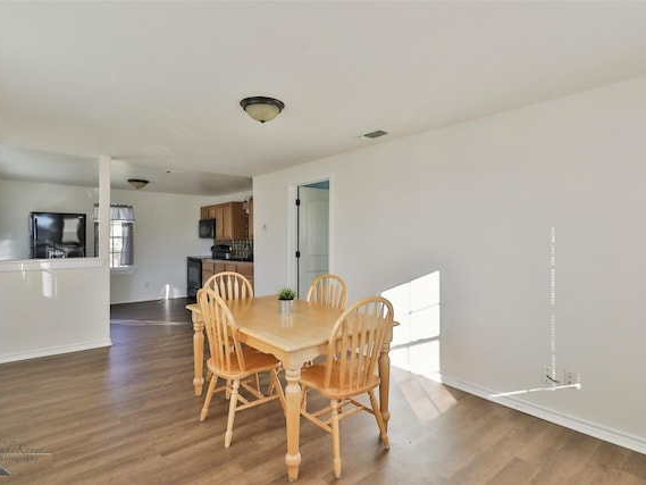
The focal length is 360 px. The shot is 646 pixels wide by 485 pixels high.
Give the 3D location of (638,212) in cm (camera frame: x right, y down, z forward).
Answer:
(192, -18, 221)

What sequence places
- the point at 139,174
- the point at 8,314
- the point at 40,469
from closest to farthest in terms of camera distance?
the point at 40,469 → the point at 8,314 → the point at 139,174

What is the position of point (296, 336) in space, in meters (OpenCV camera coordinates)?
(-0.15, 0.54, 2.07)

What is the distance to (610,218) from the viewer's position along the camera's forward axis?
2.32 meters

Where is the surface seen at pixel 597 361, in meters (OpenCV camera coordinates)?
(1.79, 0.78, 2.37)

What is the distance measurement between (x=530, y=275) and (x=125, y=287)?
7119mm

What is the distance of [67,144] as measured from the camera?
3.73 metres

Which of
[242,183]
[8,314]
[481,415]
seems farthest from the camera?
[242,183]

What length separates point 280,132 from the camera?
333cm

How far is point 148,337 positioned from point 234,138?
2858mm

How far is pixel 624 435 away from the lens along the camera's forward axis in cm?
226

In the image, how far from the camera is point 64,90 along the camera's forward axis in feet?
7.80

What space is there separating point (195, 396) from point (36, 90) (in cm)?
246

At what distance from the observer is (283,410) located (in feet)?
8.77

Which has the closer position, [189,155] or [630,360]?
[630,360]

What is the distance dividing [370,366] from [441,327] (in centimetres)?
134

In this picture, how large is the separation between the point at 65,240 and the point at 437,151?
21.2 ft

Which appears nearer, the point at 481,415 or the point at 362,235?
the point at 481,415

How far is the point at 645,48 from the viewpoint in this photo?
1.90 metres

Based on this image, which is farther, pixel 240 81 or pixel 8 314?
pixel 8 314

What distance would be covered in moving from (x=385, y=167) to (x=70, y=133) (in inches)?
118

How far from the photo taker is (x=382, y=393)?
2.31 meters

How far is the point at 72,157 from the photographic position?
14.4 ft
